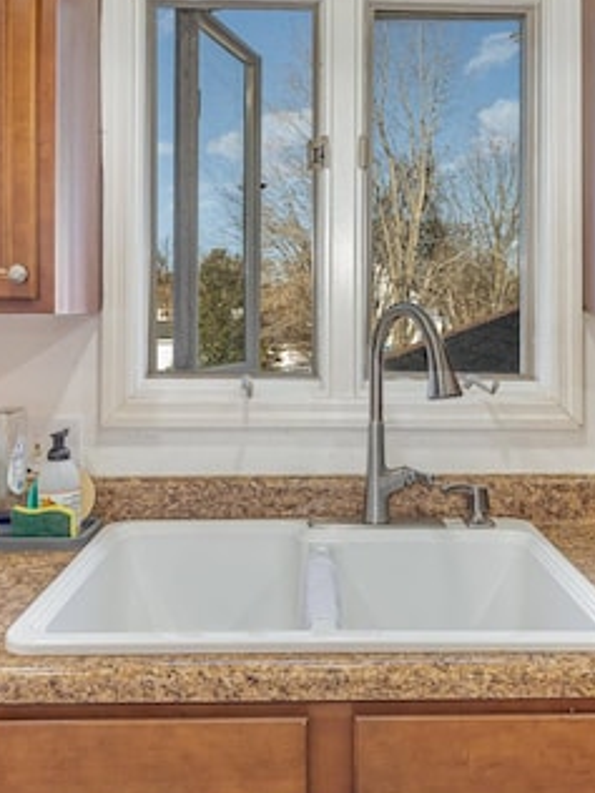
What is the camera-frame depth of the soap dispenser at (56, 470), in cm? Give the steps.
Opposite edges: (61, 425), (61, 507)
Real size across the line of sight ≈ 15.4 cm
Size in the image = 507 - 425 = 82 px
Focal length ≈ 870 px
Depth = focal length × real size / size in the image = 870 × 15.4 / 82 = 163.4 cm
